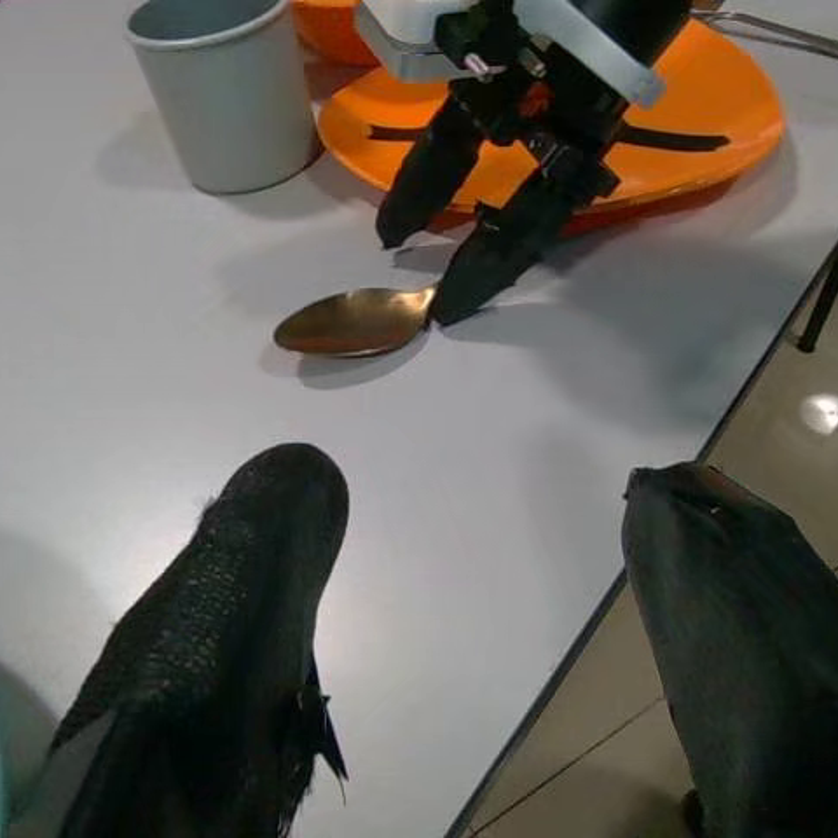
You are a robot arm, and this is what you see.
At full length, the spoon @ (x=370, y=322) measures close to 6.2 cm.
